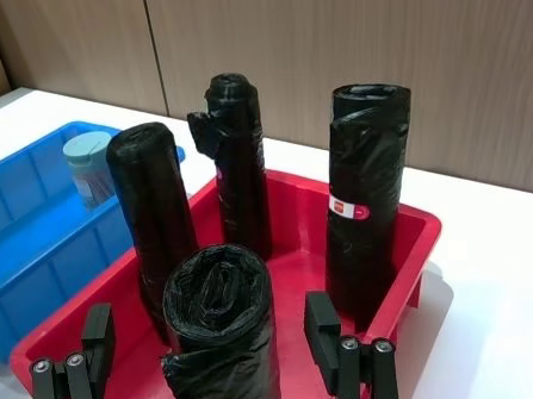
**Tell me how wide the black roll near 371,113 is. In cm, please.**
4.1 centimetres

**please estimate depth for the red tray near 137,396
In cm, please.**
31.6 centimetres

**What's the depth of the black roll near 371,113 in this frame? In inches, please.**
10.6 inches

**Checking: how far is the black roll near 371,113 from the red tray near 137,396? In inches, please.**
9.4 inches

